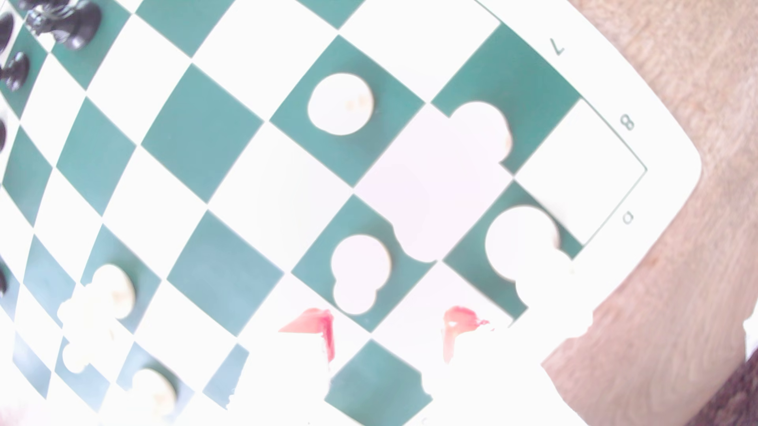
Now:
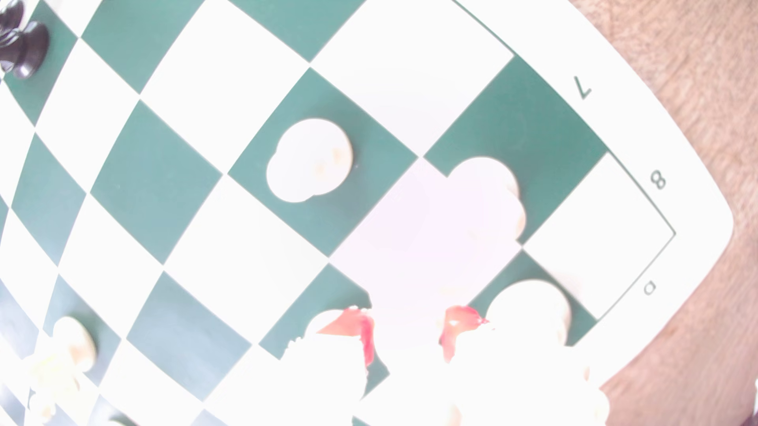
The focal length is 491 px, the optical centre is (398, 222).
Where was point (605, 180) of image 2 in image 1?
[580, 121]
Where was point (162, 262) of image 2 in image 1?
[206, 201]
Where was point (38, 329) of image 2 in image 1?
[75, 283]
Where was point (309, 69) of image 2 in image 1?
[338, 35]
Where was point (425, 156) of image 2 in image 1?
[432, 102]
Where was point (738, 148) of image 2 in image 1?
[700, 98]
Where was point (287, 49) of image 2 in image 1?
[319, 21]
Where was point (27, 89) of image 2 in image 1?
[77, 59]
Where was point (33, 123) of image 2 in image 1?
[84, 88]
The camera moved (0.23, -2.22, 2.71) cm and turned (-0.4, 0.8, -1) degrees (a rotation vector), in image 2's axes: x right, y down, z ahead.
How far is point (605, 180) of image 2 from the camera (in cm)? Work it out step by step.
In image 1: (580, 121)
Lens distortion: too large to triangulate
Depth by eye ≈ 12.5 cm
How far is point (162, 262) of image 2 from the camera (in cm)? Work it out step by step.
In image 1: (206, 201)
Lens distortion: too large to triangulate
Depth by eye ≈ 13.4 cm
